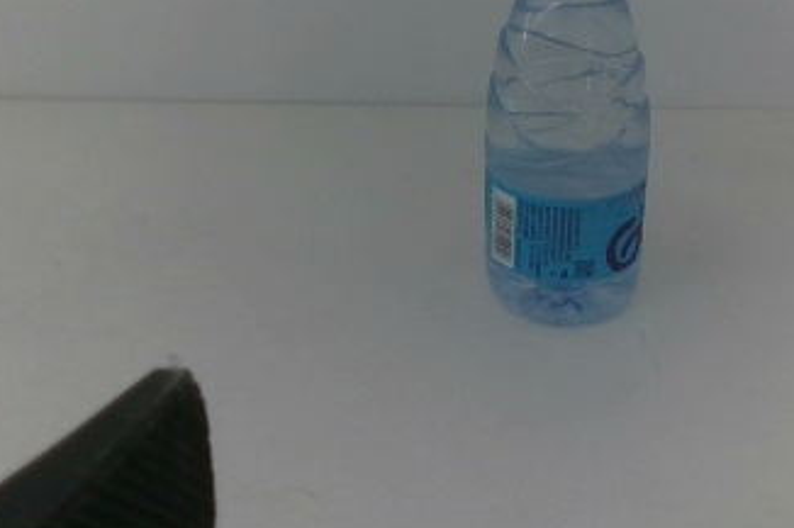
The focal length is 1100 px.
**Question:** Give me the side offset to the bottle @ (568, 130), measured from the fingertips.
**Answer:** 2.2cm right

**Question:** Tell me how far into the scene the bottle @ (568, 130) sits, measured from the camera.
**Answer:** 41.0cm

